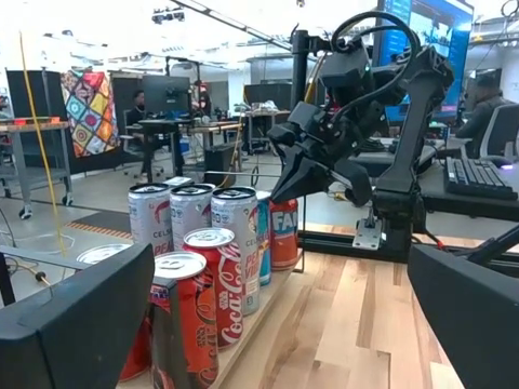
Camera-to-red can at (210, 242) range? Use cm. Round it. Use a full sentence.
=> Seen from the camera, the red can at (210, 242) lies at a depth of 36 cm.
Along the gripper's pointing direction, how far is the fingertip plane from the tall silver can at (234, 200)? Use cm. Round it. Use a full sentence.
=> Looking down the gripper's axis, the fingertips are behind the tall silver can at (234, 200) by 28 cm.
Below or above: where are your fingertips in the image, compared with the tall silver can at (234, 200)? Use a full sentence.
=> In the image, the fingertips are below the tall silver can at (234, 200).
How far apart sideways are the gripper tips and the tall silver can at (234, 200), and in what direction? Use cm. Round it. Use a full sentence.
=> The left-right offset of the tall silver can at (234, 200) with respect to the end effector is 3 cm left.
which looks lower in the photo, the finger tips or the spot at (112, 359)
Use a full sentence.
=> The spot at (112, 359) is lower in the photo.
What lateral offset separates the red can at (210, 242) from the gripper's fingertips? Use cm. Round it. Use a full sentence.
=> Relative to the jaws, the side-to-side position of the red can at (210, 242) is 5 cm left.
